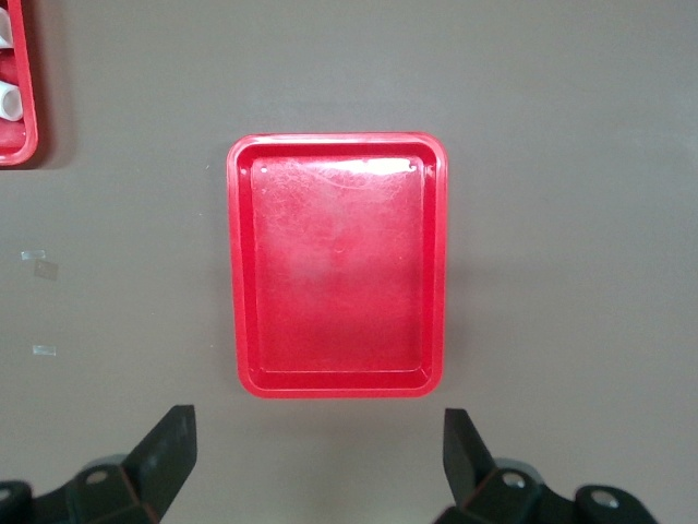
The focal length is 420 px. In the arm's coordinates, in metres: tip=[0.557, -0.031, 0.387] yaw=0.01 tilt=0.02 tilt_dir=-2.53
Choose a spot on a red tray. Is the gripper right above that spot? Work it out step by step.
Red tray: at (335, 262)
Going straight down, the gripper lands at: (345, 271)
Gap right in the picture ≈ -0.012 m
Gap up in the picture ≈ 0.012 m
Picture right, in the arm's axes = (cos(yaw), sin(yaw)) = (cos(0.01), sin(0.01)) = (1.000, 0.010)
Picture up, in the arm's axes = (-sin(yaw), cos(yaw)) = (-0.010, 1.000)
Move = gap right × picture right + gap up × picture up = -0.012 × (1.000, 0.010) + 0.012 × (-0.010, 1.000) = (-0.012, 0.012) m
Target = tip + move = (0.557, -0.031) + (-0.012, 0.012) = (0.545, -0.019) m
Distance to move = √((-0.012)² + 0.012²) = 0.017 m
Lined up (within 0.02 m)? 0.017 < 0.02, so yes
